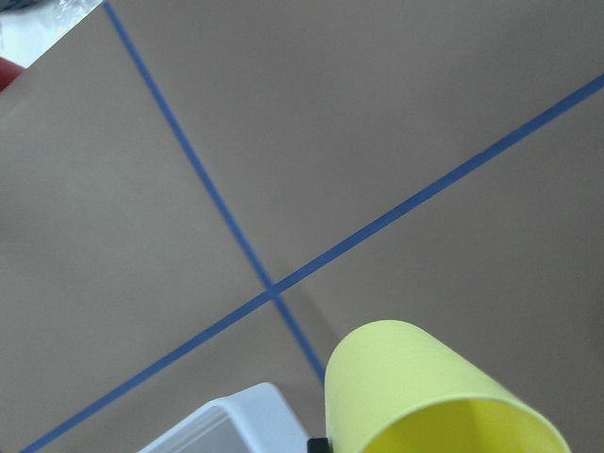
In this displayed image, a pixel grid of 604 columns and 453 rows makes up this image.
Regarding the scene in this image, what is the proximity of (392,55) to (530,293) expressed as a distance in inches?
9.63

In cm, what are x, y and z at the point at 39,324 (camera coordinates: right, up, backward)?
(-28.7, -10.4, -47.7)

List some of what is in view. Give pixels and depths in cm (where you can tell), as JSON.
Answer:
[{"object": "cup", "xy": [424, 396], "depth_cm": 14.6}, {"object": "box", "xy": [235, 424]}]

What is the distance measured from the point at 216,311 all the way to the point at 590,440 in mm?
328

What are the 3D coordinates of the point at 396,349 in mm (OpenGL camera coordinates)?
(38, -48, -176)

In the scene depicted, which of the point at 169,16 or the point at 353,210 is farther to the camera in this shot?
the point at 169,16

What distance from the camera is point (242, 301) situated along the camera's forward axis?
1.380 feet

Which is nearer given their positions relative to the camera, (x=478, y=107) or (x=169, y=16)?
(x=478, y=107)

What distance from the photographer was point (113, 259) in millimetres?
463

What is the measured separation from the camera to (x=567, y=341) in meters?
0.347

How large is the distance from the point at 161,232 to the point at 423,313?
26.8 cm

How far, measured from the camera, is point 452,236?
1.243 feet

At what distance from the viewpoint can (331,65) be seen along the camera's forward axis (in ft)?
1.399

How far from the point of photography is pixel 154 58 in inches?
18.78

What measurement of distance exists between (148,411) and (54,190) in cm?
26.4

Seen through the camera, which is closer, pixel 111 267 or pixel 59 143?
pixel 111 267

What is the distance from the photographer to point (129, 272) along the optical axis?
45.6 centimetres

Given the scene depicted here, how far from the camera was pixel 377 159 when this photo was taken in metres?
0.404
